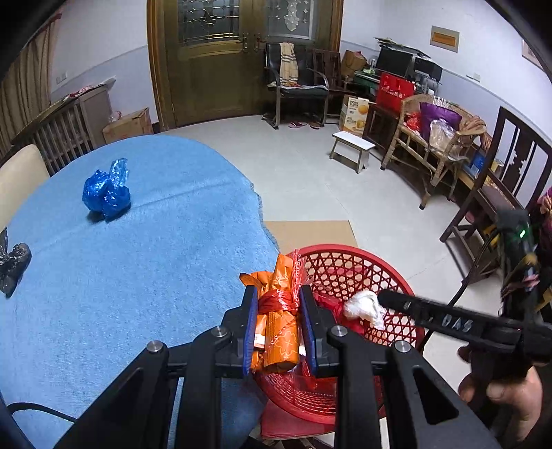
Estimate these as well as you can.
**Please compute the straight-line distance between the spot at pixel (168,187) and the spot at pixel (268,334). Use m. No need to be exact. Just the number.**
0.30

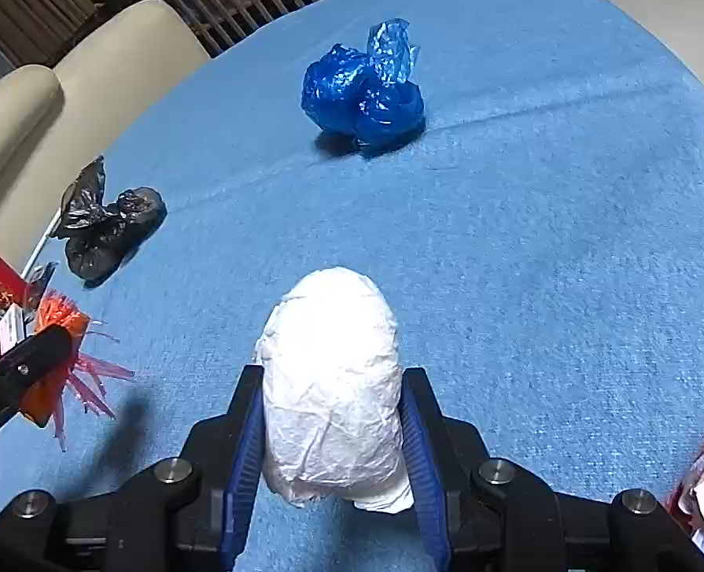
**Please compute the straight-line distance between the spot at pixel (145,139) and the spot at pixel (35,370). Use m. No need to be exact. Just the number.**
0.57

